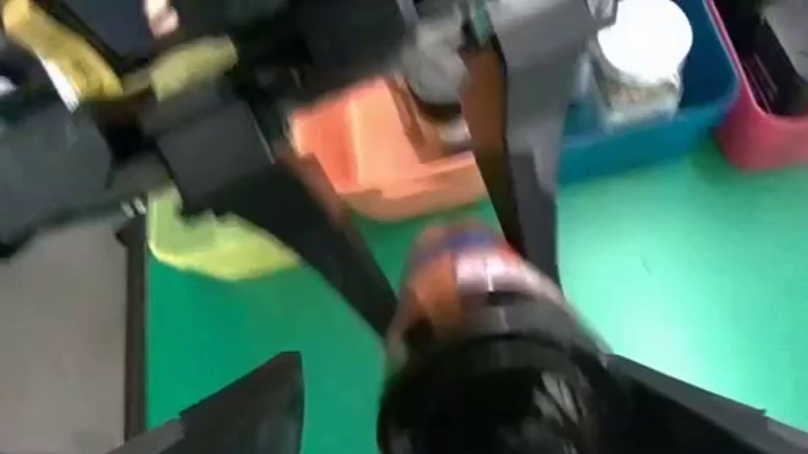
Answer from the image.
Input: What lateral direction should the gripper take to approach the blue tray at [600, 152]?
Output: right
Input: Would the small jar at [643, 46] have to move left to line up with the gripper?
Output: yep
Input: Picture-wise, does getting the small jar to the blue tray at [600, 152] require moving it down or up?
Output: down
